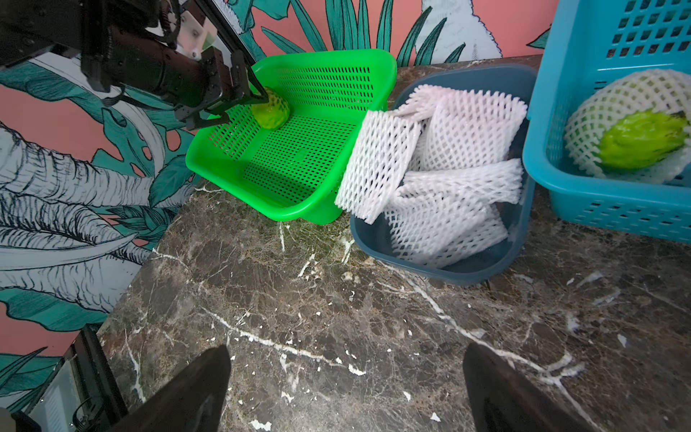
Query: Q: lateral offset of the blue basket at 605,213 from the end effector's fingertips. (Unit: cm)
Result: From here, 21.6 centimeters to the right.
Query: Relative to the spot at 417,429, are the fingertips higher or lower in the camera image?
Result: The fingertips are higher in the camera image.
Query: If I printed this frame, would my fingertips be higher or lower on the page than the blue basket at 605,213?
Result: In the frame, the fingertips appear lower than the blue basket at 605,213.
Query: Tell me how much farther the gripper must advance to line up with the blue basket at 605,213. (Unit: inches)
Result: 4.8 inches or so.
